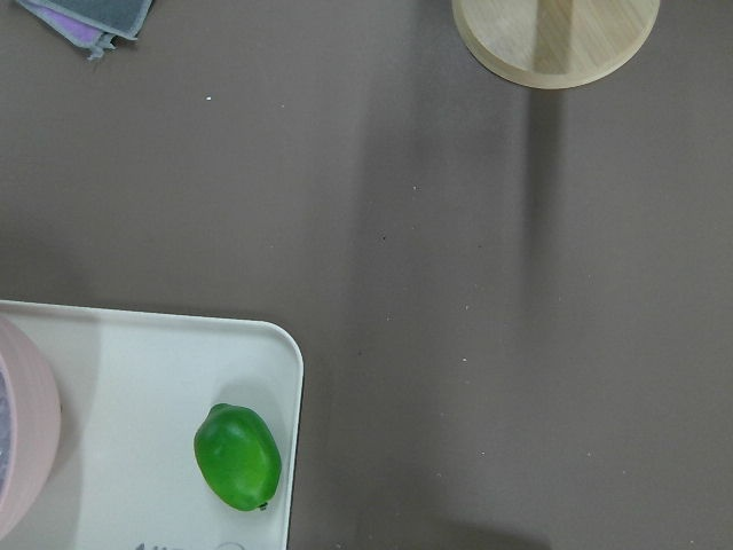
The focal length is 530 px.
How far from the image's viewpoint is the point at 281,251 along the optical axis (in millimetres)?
399

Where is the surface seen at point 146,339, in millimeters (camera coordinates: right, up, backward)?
(-168, -50, -401)

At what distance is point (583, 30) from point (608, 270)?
0.175m

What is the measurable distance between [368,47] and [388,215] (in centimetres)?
13.5

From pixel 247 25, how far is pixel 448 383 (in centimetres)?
32.1

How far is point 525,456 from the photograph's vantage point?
1.182ft

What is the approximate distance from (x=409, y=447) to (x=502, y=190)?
0.639 feet

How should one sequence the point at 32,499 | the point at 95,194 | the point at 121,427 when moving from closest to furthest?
the point at 32,499
the point at 121,427
the point at 95,194

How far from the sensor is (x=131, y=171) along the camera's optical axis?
0.423 meters

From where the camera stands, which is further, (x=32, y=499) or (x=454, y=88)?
(x=454, y=88)

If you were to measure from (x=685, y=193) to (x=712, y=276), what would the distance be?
61 mm

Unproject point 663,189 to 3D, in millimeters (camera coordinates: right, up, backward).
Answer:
(207, 59, -371)

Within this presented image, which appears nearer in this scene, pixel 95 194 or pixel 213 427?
pixel 213 427

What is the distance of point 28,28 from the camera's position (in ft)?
1.482

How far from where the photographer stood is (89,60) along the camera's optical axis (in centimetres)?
44.0

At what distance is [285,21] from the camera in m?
0.423

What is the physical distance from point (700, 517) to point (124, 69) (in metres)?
0.538

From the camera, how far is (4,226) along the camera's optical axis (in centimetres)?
43.1

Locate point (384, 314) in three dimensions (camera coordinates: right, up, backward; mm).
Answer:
(12, -30, -384)

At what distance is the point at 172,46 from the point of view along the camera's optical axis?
0.433 m

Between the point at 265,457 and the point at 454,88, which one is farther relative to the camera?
the point at 454,88

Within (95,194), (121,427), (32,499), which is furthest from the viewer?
(95,194)

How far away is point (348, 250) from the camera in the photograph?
0.393 m
